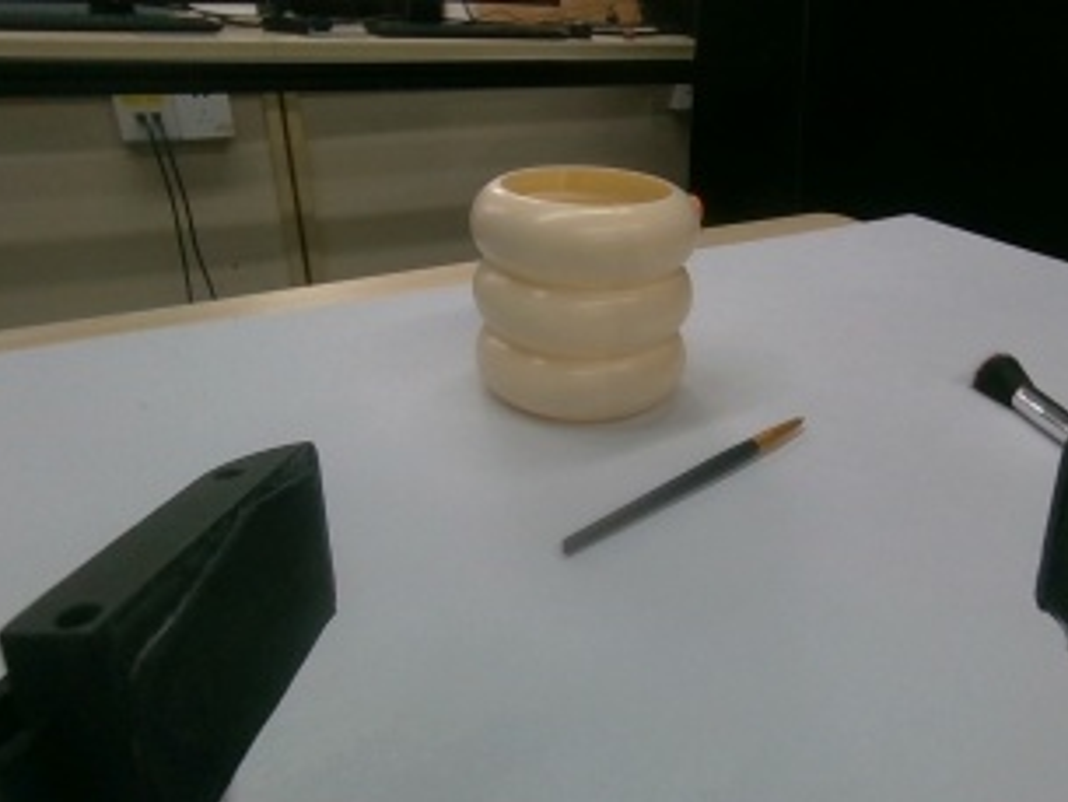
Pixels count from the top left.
In a horizontally flipped copy of this photo, which side would the thin brush at pixel (x=681, y=485) be on compared with the powder brush at pixel (x=1024, y=401), right or left?
right
Which side edge of the image is the powder brush at pixel (x=1024, y=401) not nearer to than the thin brush at pixel (x=681, y=485), left or right?
left
